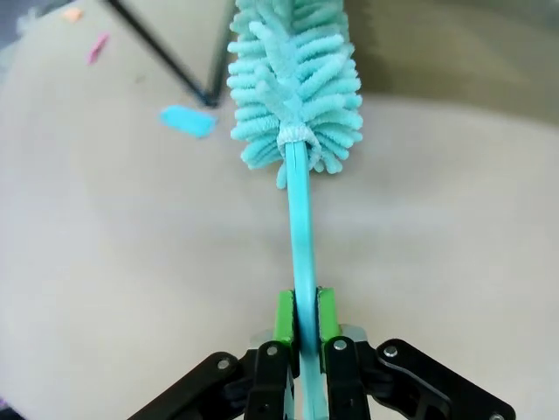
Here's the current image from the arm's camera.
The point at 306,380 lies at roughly 12.8 centimetres from the camera.
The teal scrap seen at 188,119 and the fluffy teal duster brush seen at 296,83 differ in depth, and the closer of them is the fluffy teal duster brush.
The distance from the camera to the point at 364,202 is 21.9 centimetres.
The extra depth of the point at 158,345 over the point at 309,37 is 7.1 centimetres.
